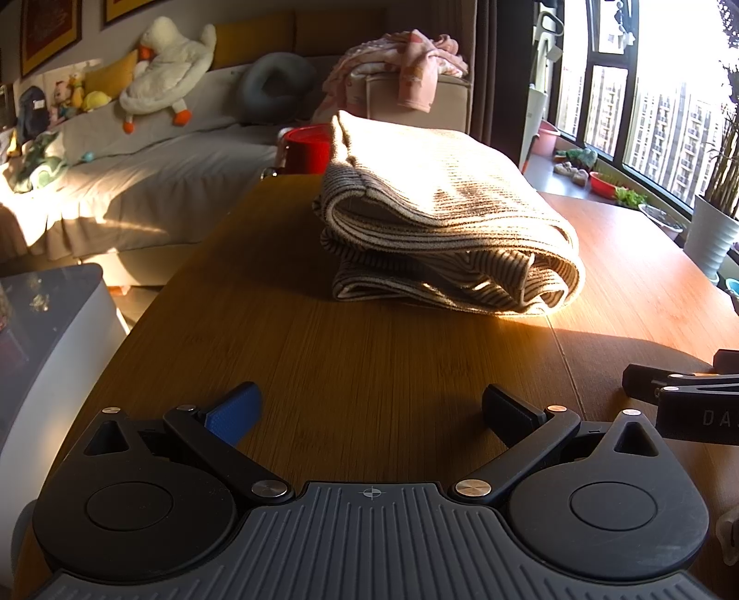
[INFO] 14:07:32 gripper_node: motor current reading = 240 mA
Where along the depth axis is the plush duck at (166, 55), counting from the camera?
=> approx. 107.1 centimeters
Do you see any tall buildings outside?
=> Yes, through the window.
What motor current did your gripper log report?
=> 240 mA
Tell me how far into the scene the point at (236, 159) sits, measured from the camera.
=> approx. 79.7 centimeters
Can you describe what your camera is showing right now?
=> I see a folded striped cloth on a wooden table in front of my gripper, with a sunlit living room, a sofa with plush toys and a window looking out on tall buildings behind it.
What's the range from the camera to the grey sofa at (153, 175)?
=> approx. 79.2 centimeters
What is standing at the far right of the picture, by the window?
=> It is a plant in a pale, ribbed pot.
